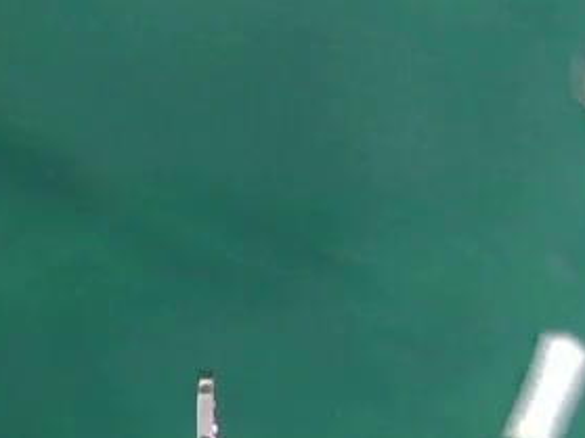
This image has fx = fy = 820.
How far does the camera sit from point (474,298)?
I'd say 0.398 m.
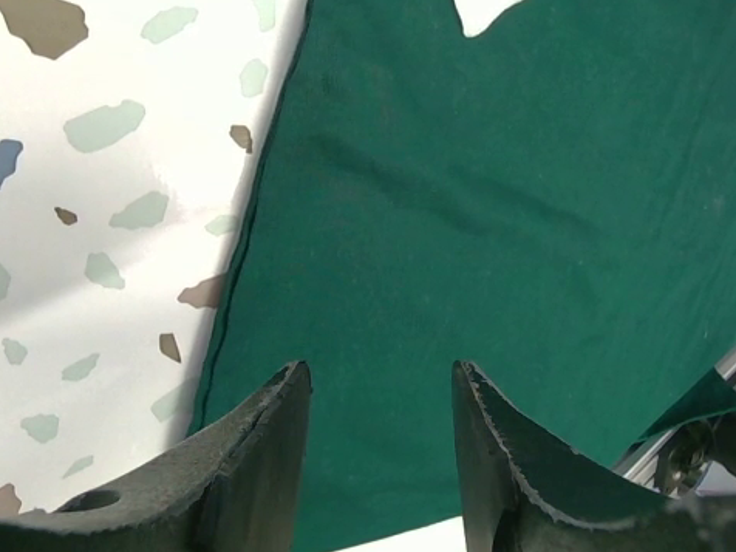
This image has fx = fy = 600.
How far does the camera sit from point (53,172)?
I'd say 0.159 m.
